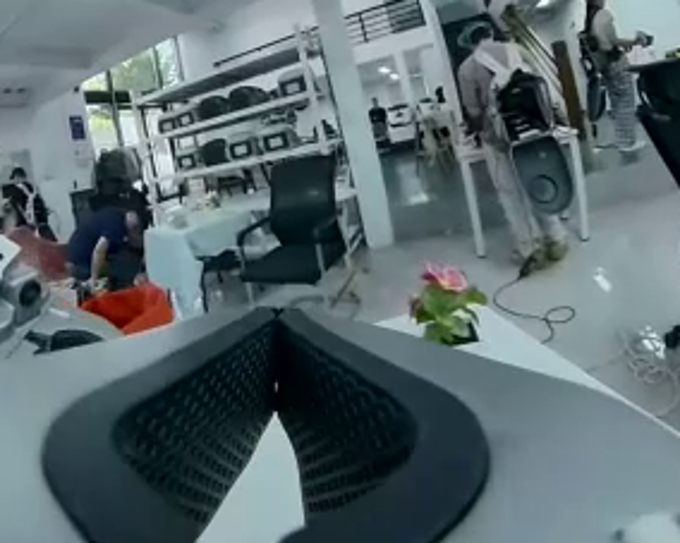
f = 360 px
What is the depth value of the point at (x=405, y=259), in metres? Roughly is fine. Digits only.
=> 3.0
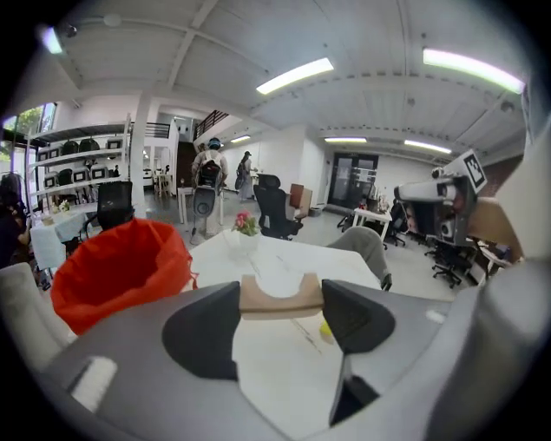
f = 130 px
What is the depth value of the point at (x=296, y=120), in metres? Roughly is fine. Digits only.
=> 3.2
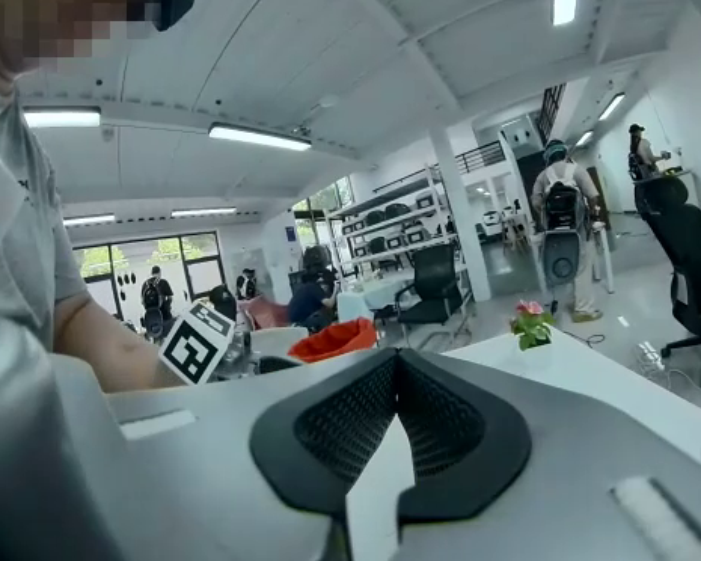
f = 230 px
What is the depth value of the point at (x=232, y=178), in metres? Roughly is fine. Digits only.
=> 3.7
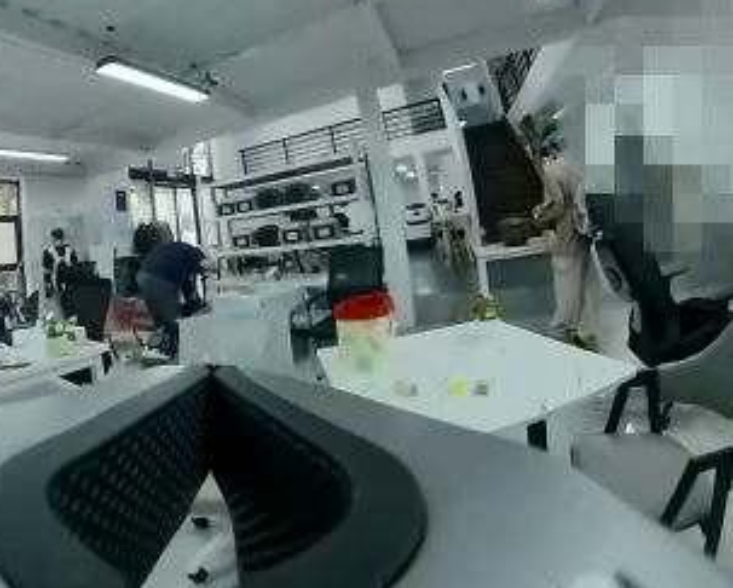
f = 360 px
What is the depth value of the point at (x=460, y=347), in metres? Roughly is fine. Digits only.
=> 1.3
